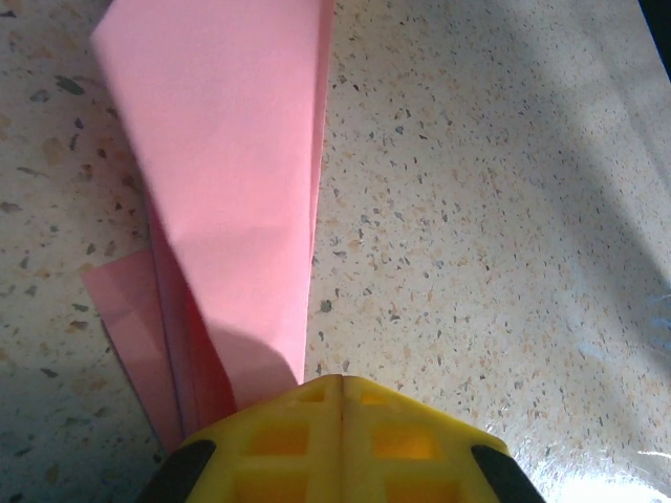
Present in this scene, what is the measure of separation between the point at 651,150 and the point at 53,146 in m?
0.420

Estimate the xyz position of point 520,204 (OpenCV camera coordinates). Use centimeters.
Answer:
(8.3, -2.1, 18.2)

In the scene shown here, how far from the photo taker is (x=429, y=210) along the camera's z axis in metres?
0.142

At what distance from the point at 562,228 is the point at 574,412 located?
0.282 feet

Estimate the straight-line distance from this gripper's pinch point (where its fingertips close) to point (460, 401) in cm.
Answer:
5.5

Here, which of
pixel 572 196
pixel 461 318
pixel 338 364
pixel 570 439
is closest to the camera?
pixel 338 364

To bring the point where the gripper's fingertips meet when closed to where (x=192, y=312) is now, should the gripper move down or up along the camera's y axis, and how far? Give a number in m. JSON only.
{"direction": "up", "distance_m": 0.022}

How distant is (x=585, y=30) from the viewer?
30.2 centimetres

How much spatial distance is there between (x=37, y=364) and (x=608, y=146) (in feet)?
1.074

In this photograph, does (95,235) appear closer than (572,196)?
Yes

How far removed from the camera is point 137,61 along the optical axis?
8.4 cm

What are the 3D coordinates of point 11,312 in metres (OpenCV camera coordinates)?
(-0.055, 0.010, 0.068)

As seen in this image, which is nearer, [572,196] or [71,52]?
[71,52]

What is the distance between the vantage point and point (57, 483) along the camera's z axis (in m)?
0.067

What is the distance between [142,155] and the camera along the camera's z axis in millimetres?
82

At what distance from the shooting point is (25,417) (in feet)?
0.218

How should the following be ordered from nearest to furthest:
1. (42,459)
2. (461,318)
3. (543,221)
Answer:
(42,459)
(461,318)
(543,221)

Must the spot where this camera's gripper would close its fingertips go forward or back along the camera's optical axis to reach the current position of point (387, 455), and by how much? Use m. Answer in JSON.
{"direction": "back", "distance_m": 0.021}

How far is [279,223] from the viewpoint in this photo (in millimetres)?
98

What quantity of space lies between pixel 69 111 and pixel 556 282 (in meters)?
0.191

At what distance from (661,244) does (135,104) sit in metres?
0.353

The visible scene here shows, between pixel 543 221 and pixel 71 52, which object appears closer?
pixel 71 52

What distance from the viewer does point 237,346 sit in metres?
0.086

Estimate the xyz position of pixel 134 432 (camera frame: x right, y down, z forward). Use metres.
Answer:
(-0.037, 0.034, 0.075)

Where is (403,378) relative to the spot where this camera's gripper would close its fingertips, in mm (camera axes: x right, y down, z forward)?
(18, 2, 24)

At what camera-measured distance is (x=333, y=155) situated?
12.1 centimetres

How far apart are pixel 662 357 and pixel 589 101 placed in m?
0.170
